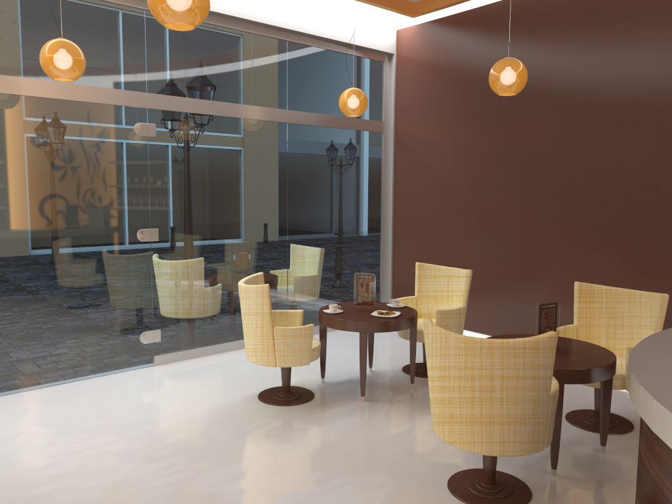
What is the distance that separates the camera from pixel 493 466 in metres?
3.35

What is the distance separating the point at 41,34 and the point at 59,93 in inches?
19.1

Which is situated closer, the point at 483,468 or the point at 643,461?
the point at 643,461

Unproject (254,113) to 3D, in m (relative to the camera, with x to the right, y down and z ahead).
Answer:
(-0.88, -1.49, 6.26)

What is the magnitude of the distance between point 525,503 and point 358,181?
479cm

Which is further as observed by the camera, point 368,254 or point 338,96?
point 368,254

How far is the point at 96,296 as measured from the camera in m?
5.33

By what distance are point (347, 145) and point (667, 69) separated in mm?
3502

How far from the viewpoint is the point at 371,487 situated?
3.41 meters

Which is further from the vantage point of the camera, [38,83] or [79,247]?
[79,247]

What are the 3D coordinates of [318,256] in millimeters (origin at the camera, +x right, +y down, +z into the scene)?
(-210, 60, 7036)

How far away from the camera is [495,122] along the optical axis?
644 centimetres

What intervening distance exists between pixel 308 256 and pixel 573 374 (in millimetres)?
3929

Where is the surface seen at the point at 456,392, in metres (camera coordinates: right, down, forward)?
(0.64, 0.74, 3.08)

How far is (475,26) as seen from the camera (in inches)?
259

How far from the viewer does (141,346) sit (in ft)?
18.5

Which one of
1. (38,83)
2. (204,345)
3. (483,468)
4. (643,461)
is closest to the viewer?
(643,461)

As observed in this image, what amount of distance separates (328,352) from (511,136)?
3064 mm

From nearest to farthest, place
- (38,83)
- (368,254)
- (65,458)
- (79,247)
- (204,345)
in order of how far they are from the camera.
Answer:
(65,458)
(38,83)
(79,247)
(204,345)
(368,254)

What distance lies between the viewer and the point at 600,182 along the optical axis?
5507 mm

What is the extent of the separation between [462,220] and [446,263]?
583 millimetres

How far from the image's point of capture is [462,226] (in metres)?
6.87

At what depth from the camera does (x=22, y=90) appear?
15.7 feet
